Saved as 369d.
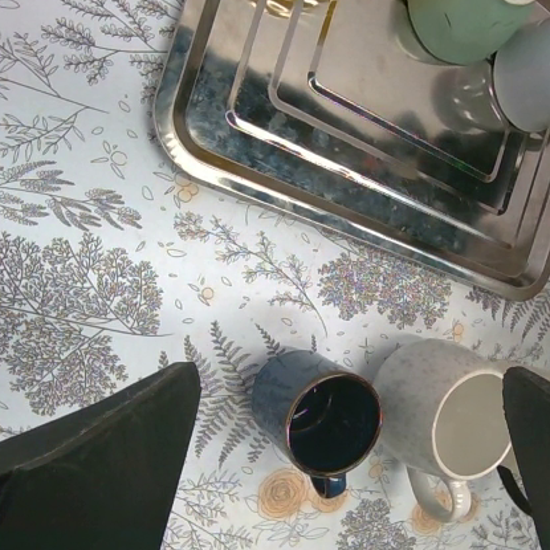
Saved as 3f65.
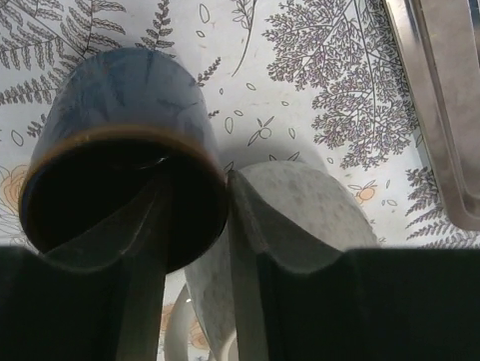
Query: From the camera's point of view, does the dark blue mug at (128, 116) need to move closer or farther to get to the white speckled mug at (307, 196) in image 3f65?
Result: farther
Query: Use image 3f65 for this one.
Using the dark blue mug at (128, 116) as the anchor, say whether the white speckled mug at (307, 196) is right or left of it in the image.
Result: right
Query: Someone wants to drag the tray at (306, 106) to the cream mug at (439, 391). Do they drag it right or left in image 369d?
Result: right
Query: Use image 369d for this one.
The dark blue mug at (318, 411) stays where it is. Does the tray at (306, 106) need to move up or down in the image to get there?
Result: down
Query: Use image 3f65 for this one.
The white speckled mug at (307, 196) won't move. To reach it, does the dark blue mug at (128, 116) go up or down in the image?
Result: down
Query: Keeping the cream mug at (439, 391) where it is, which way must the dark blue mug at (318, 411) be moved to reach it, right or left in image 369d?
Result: right
